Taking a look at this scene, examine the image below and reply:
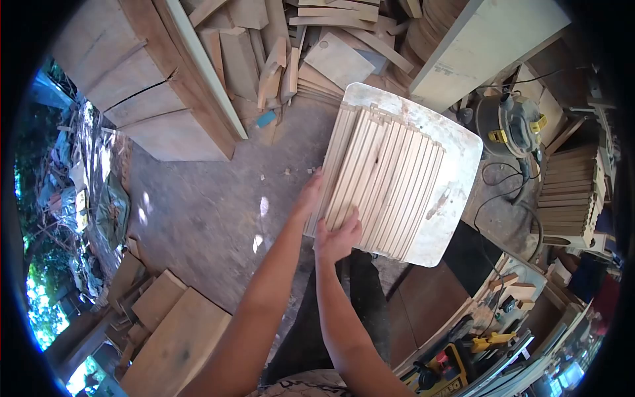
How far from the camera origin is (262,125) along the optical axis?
973mm

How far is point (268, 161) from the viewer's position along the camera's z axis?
1.040 metres

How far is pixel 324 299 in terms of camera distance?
40.7 cm

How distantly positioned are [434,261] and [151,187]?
194.8 centimetres

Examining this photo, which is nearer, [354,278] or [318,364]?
[318,364]

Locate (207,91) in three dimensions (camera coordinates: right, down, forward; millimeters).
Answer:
(-474, -489, 655)

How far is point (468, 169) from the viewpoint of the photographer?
54.0 centimetres

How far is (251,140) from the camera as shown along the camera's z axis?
1022 millimetres

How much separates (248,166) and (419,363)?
1319mm

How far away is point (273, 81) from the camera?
72.9 centimetres

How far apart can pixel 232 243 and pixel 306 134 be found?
815 millimetres

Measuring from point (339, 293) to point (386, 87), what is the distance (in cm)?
96.5

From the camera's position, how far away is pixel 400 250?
630 millimetres

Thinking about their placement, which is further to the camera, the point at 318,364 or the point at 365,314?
the point at 365,314

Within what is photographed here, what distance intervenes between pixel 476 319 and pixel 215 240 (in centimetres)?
155.8

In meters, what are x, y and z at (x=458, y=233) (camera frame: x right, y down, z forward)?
(0.636, 0.117, 0.772)

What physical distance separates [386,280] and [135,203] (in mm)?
2235

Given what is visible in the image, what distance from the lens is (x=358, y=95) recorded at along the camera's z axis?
0.525 metres

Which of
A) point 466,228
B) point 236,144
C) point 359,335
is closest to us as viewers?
point 359,335

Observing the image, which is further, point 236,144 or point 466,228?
point 236,144

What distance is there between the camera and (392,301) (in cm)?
105.2

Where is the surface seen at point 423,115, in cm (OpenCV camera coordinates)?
(31.7, -28.2, 51.3)

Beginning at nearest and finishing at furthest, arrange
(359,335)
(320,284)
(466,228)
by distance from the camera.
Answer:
(359,335) < (320,284) < (466,228)
